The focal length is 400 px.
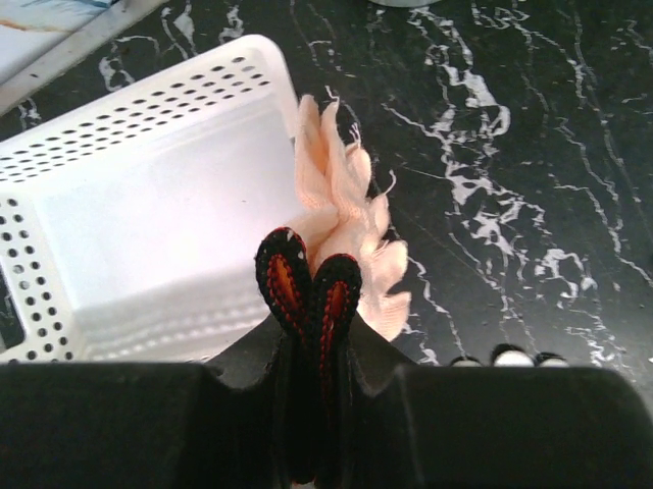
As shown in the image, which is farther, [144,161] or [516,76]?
[144,161]

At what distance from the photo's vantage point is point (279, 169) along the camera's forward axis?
318mm

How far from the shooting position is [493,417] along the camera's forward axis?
0.031m

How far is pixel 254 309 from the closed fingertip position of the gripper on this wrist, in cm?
20.2

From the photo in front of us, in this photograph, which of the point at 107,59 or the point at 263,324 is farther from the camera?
the point at 107,59

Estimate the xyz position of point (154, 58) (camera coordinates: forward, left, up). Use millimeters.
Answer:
(332, 138, 159)

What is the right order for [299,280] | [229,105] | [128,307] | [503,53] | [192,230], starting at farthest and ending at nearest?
[128,307] → [192,230] → [229,105] → [503,53] → [299,280]

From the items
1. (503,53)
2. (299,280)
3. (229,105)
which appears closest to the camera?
(299,280)

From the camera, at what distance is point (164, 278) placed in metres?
0.350

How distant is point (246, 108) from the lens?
31.6 centimetres

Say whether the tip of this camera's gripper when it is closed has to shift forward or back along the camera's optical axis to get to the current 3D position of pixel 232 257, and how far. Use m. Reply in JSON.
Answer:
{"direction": "forward", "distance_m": 0.183}

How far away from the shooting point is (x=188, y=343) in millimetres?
360

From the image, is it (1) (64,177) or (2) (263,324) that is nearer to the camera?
(2) (263,324)

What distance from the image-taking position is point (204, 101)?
296 mm

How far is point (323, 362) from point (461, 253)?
0.239 metres

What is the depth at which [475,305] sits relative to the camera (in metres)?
0.309

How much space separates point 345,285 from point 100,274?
34.2 centimetres

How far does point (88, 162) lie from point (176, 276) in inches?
4.96

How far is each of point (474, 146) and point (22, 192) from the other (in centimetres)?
39.0

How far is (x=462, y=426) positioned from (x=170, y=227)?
340 millimetres

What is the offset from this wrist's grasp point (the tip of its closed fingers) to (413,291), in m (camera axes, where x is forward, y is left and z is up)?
(0.168, -0.076, -0.016)

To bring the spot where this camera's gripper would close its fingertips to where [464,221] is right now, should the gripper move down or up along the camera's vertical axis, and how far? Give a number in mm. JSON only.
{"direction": "up", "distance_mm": 39}

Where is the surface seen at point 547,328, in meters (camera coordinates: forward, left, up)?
(0.301, -0.173, -0.061)

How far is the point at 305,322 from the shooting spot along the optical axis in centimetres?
9.5

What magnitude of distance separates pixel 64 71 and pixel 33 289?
0.197 meters

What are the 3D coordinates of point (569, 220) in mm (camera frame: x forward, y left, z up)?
(286, -182, 20)

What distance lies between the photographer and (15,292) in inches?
13.27
